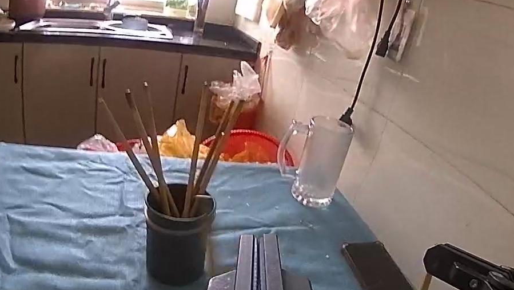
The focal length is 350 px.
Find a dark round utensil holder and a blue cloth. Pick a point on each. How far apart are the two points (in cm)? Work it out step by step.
Dark round utensil holder: at (176, 243), depth ≈ 37.0 cm
Blue cloth: at (31, 266), depth ≈ 34.8 cm
Difference across the image ≈ 19.2 cm
Depth difference = 37.0 − 34.8 = 2.2 cm
Straight-line distance = √(difference across the image² + depth difference²) = √(19.2² + 2.2²) = 19.3 cm
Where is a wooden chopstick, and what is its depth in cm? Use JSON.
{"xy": [190, 191], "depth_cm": 41.0}
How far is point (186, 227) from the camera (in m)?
0.365
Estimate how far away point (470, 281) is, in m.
0.155
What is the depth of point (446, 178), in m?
0.580
